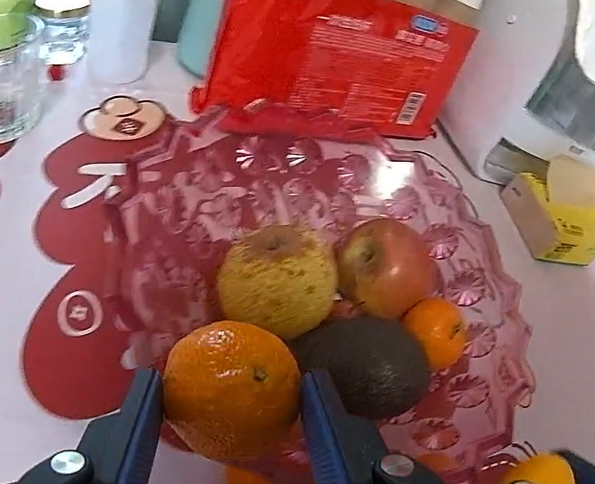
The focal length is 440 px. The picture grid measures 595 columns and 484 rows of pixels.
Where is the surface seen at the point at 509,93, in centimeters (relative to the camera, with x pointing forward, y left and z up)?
(42.7, -23.8, 16.3)

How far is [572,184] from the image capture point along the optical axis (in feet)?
1.506

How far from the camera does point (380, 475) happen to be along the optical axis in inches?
2.96

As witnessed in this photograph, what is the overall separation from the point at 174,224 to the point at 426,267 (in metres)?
0.163

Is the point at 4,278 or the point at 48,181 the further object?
the point at 48,181

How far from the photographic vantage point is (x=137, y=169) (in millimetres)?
225

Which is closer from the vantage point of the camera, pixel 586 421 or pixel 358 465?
pixel 358 465

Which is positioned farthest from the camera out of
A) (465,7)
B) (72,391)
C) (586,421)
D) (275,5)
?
(465,7)

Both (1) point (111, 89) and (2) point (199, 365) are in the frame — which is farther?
(1) point (111, 89)

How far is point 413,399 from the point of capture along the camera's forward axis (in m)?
0.219

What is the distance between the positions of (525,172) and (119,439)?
533mm

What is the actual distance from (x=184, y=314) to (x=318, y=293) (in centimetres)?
7.2

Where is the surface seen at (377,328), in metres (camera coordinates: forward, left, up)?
(0.226, -0.043, -0.045)

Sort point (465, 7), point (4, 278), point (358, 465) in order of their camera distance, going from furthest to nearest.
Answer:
1. point (465, 7)
2. point (4, 278)
3. point (358, 465)

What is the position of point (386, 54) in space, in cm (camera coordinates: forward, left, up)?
(37.9, -8.7, 17.4)

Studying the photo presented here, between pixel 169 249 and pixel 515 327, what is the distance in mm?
230

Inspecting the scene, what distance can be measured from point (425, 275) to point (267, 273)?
0.372ft

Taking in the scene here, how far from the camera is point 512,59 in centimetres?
41.6

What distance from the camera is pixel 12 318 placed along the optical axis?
213 mm

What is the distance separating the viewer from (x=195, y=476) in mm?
202

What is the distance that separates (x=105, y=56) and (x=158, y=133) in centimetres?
10.0

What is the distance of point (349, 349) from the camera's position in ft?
0.721

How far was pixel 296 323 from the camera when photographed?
0.230 m
